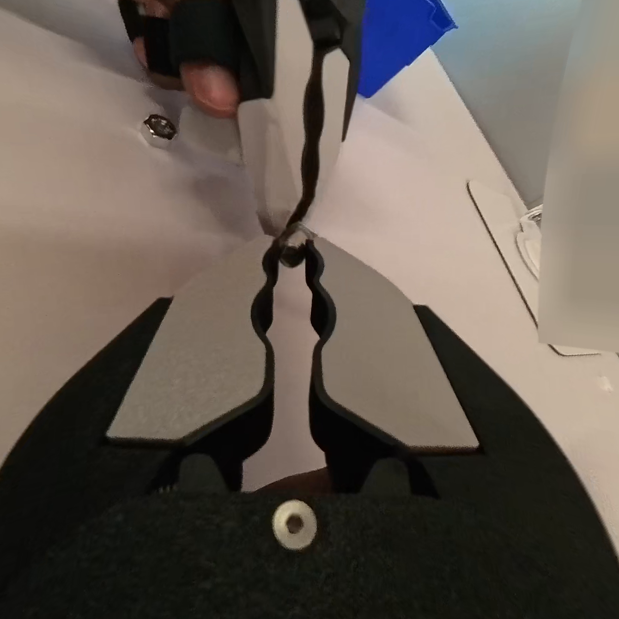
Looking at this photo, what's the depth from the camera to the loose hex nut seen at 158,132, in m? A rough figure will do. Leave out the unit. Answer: 0.18
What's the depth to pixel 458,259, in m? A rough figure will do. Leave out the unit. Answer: 0.35
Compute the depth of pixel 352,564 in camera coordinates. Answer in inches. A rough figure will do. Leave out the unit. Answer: 2
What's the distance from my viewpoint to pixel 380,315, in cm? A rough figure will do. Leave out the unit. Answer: 9
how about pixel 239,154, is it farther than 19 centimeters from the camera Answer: No.
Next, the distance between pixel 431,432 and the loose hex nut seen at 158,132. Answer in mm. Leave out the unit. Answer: 192
